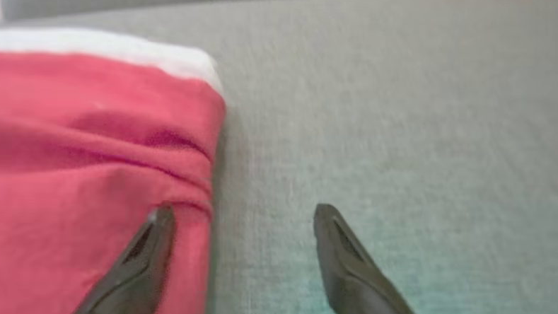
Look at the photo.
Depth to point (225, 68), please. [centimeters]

19.5 cm.

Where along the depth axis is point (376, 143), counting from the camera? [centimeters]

15.8 cm.

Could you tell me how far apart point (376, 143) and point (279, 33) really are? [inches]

4.0 in.

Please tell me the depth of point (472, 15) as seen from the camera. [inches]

9.5 in.

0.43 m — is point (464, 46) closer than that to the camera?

Yes.

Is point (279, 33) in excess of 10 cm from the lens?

Yes.

